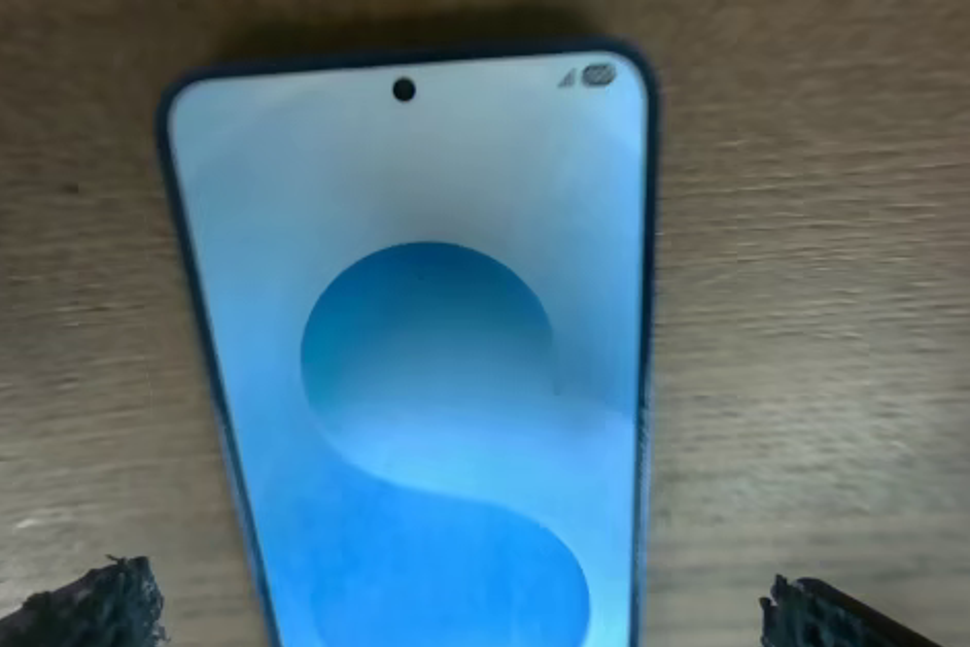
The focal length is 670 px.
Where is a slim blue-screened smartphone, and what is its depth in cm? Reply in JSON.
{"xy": [412, 192], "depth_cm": 10.2}
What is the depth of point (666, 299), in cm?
12.0
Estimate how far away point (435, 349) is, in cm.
11.2
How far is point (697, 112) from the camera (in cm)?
10.8
